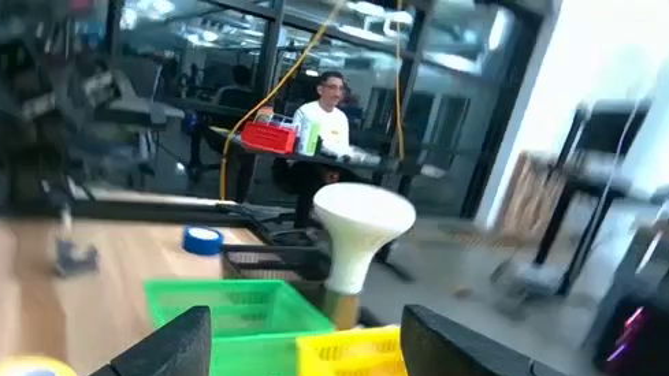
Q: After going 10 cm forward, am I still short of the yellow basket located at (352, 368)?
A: Yes
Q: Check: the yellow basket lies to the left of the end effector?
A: No
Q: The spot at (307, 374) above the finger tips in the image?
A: No.
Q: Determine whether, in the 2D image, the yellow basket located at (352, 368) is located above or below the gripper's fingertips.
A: In the 2D image, the yellow basket located at (352, 368) is below the gripper's fingertips.
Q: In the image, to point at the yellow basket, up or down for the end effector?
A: Down, in the camera frame.
